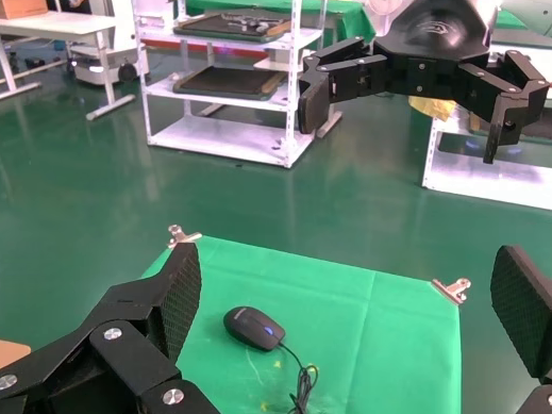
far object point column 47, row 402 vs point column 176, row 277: Point column 176, row 277
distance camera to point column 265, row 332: 727 millimeters
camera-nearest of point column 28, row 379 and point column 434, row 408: Point column 28, row 379
